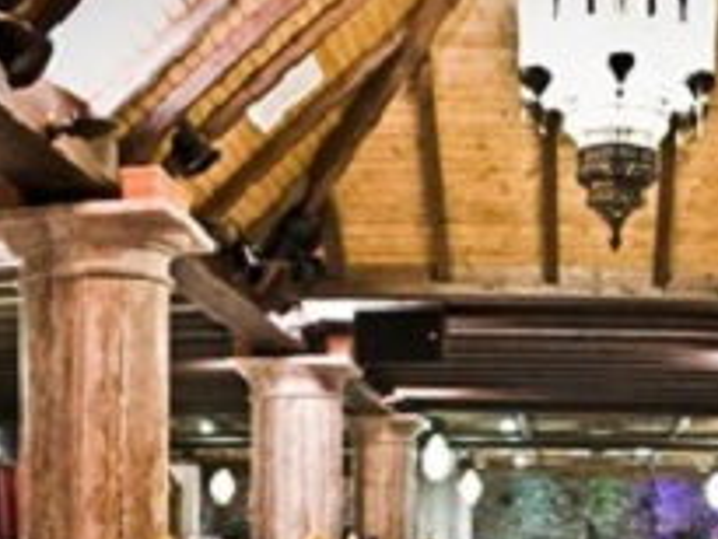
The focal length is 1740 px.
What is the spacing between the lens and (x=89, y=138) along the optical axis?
25.2 ft

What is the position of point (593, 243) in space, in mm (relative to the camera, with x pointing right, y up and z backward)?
(1776, 204, -13113)

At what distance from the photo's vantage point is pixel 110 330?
807 cm

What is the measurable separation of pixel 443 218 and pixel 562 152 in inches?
39.8

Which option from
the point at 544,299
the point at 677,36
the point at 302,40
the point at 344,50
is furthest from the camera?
the point at 544,299

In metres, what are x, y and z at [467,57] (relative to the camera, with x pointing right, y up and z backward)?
(0.75, 1.46, -12.04)

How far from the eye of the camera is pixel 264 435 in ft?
47.2

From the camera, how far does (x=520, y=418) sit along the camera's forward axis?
960 inches

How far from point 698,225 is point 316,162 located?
320 centimetres

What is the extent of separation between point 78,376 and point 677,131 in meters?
3.03

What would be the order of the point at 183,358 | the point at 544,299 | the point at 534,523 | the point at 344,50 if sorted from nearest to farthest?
the point at 344,50, the point at 544,299, the point at 183,358, the point at 534,523

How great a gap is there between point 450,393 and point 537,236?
6.44 meters

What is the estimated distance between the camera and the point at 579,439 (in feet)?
87.8

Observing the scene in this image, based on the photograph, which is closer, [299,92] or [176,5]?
[176,5]

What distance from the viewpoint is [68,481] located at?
7.96 meters

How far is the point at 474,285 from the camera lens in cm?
1312

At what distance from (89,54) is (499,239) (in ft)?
19.9

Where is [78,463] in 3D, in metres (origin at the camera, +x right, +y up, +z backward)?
(-1.23, -0.87, -7.95)

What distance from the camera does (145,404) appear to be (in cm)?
804

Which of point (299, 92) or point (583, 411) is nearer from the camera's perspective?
point (299, 92)

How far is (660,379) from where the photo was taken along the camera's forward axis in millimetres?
17769

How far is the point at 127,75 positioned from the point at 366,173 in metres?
4.99

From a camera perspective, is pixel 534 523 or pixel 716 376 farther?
pixel 534 523
